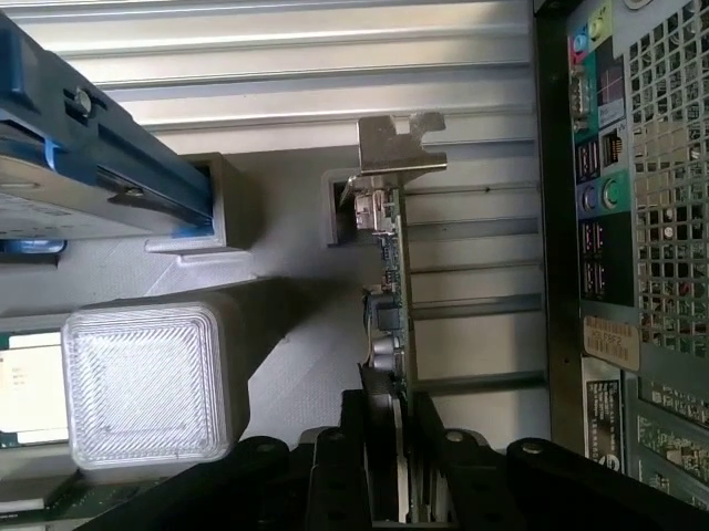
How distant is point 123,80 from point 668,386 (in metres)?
0.27

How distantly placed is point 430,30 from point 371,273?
12.7 centimetres

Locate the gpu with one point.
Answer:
[390,277]

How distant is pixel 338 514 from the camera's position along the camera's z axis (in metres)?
0.07

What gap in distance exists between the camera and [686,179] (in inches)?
5.48

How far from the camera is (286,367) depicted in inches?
8.42

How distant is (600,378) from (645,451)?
0.03 metres

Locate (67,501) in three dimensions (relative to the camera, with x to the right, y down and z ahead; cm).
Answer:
(-13.2, 10.6, 19.8)

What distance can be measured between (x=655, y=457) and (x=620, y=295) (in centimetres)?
7.3

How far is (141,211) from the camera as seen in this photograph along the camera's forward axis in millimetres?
143

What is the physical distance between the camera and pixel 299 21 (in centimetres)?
21.8

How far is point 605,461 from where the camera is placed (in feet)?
0.67

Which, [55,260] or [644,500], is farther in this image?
[55,260]

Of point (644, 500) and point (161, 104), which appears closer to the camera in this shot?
point (644, 500)

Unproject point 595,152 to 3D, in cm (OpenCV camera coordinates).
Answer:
(10.4, -5.1, 18.6)

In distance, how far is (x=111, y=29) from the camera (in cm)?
21.8

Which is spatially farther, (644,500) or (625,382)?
(625,382)

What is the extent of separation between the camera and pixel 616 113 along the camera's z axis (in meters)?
0.17
